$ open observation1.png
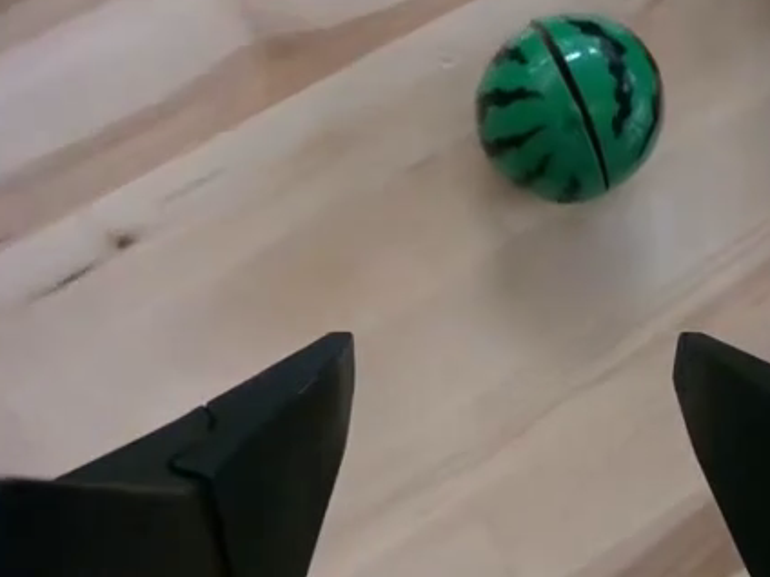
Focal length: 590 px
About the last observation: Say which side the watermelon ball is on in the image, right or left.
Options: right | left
right
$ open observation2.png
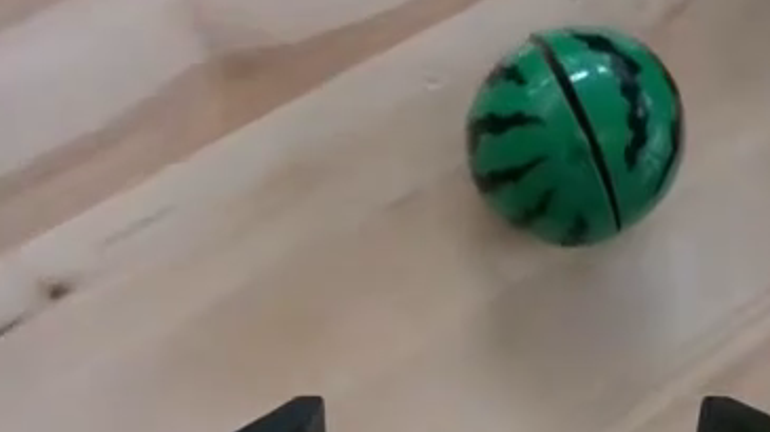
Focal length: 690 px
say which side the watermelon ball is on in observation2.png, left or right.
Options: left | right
right
